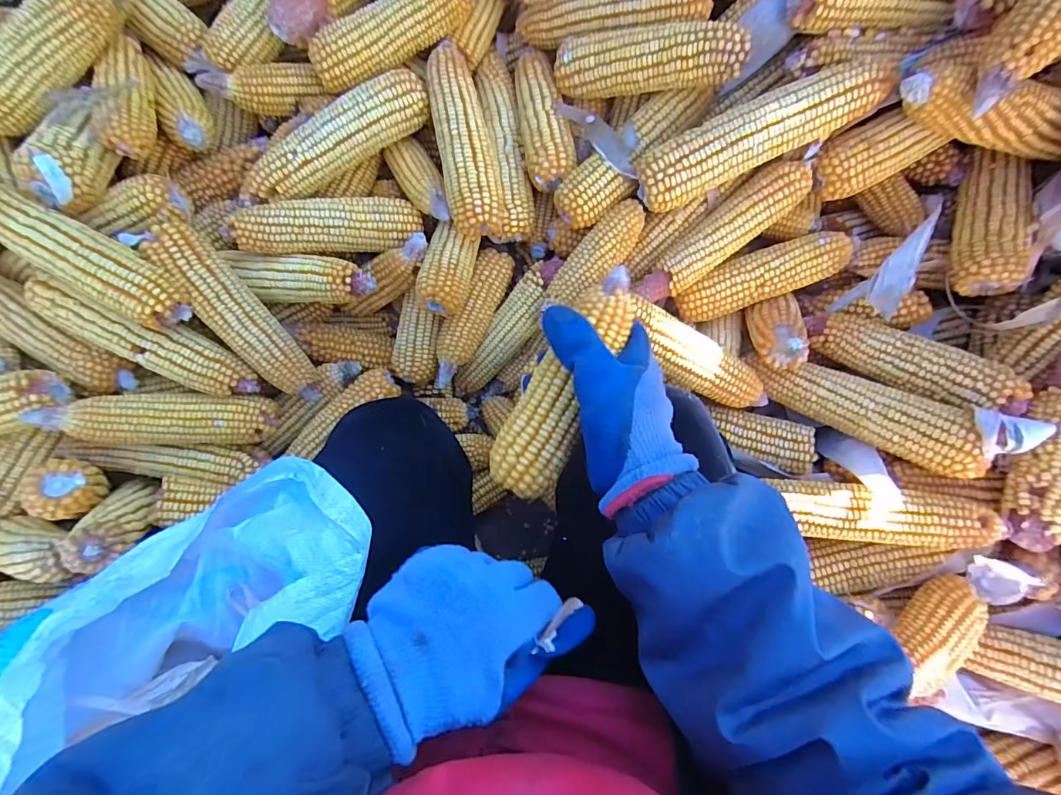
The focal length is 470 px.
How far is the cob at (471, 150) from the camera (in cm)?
49.4
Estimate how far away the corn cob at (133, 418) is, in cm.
48.3
